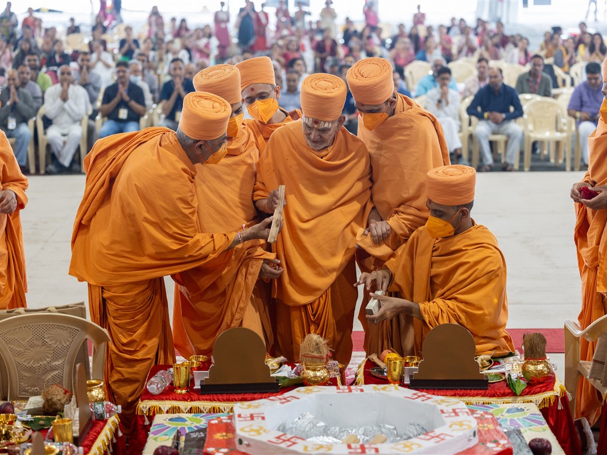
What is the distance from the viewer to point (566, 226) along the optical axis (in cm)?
950

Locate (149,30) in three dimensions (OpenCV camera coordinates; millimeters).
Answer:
(-3627, -4655, 19958)

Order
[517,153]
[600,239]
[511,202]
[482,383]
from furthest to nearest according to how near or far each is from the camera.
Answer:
[517,153], [511,202], [600,239], [482,383]

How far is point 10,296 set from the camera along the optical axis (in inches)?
205

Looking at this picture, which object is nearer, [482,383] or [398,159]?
[482,383]

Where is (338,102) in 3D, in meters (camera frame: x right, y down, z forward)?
(0.19, -0.67, 4.49)

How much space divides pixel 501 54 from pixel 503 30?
4.09ft

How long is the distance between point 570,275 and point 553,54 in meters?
9.76

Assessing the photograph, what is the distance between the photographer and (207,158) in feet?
14.3

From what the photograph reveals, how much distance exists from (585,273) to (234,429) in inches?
97.0

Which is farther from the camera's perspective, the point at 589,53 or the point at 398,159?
the point at 589,53

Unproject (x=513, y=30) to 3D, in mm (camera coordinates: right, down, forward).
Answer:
(5821, -5467, 23297)

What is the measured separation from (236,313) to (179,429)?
1086 millimetres

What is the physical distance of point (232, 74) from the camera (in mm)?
4654

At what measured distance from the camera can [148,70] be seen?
1465 cm

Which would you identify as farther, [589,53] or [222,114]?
[589,53]

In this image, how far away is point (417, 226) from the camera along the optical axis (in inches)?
183

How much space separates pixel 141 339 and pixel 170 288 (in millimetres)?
3327

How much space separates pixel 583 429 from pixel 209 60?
14.4m

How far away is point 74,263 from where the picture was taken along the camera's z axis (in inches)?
178

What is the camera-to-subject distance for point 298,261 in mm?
4645

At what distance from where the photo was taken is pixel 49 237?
30.7ft

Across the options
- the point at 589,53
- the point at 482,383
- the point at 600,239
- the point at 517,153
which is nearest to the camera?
the point at 482,383
